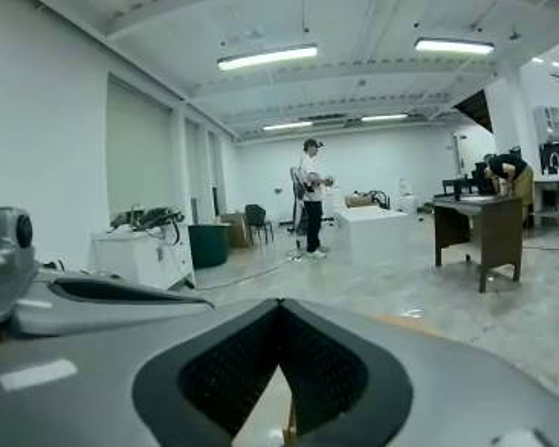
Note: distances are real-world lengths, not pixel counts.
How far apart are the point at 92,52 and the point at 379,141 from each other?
198.92 inches

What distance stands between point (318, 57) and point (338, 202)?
9.624ft

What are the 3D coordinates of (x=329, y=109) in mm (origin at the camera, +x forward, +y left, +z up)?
(4180, -997, 2258)

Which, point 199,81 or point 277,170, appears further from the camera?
point 277,170

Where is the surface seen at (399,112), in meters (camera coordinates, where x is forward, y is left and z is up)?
(4.189, -2.551, 2.292)

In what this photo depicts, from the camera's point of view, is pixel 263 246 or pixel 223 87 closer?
pixel 223 87

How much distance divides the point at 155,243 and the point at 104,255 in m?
0.471

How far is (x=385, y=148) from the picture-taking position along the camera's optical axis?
14.931 ft

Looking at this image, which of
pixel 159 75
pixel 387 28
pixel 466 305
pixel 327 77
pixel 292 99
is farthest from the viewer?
pixel 292 99

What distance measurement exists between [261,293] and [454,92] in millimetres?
5293

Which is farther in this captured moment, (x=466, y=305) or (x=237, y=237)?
(x=237, y=237)

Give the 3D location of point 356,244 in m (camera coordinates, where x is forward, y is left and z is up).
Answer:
(2.731, -0.925, -0.270)

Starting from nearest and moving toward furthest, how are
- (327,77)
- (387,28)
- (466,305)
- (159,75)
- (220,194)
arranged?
(466,305) < (387,28) < (159,75) < (327,77) < (220,194)

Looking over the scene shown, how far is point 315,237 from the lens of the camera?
3.358m

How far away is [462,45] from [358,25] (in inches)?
50.44

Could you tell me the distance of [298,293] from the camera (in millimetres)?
2241

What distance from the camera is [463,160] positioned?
13.621ft

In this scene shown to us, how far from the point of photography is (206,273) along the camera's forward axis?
10.153ft

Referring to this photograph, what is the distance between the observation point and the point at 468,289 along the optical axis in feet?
5.422

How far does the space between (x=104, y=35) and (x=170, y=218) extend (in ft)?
6.298

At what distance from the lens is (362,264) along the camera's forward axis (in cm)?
275.9

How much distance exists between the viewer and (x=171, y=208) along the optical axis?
3486 mm

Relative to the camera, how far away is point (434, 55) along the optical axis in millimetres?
2540
